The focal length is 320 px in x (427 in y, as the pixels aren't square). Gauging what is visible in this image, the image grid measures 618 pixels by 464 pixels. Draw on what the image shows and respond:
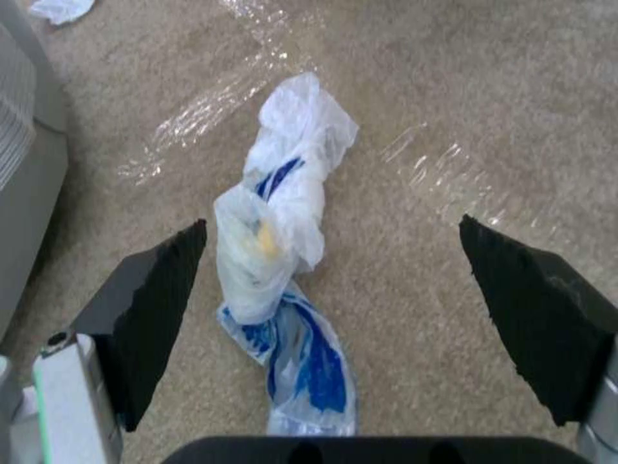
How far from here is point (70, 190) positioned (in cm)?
27.5

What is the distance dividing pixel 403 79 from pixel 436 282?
0.467ft

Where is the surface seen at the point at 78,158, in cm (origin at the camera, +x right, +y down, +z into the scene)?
(-21.8, -5.2, 29.1)

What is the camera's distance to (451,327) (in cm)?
18.0

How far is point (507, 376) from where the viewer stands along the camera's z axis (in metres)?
0.165

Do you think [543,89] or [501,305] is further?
[543,89]

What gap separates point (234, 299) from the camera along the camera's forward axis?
171 millimetres

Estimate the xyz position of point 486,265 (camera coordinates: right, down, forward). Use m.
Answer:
(0.061, 0.009, 0.107)

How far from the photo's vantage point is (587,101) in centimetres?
22.7

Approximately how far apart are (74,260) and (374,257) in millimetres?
230

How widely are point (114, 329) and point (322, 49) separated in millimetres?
277

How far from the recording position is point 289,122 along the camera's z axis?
0.697ft

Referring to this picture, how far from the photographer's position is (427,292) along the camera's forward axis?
7.46 inches

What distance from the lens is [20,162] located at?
0.632ft

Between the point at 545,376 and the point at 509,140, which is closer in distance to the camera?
the point at 545,376

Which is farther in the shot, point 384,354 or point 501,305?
point 384,354

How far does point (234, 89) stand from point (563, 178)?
266 mm
